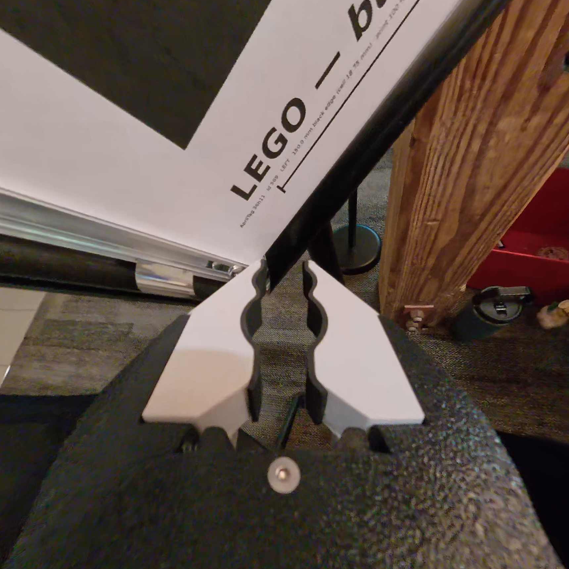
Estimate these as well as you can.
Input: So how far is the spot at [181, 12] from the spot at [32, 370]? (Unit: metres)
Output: 1.883 m
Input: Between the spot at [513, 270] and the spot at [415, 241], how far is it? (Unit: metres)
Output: 0.476 m
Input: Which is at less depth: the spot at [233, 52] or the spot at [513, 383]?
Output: the spot at [233, 52]
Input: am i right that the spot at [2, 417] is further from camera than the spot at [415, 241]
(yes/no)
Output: no
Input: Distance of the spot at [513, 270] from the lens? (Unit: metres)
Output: 0.756 m
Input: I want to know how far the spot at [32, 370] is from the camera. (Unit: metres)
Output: 1.371 m
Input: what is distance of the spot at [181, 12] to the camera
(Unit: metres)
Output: 0.076 m
